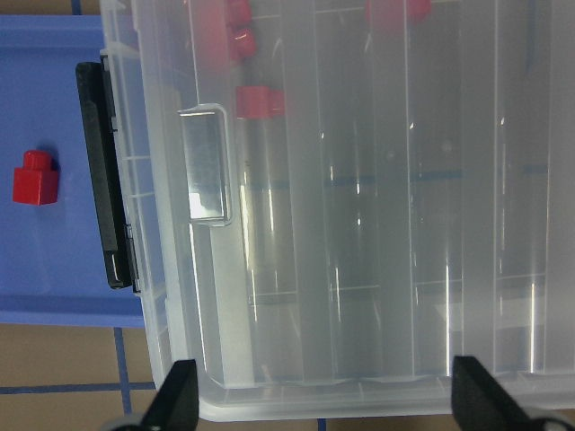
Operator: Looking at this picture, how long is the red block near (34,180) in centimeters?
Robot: 6 centimetres
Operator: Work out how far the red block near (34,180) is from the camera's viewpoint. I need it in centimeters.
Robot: 45 centimetres
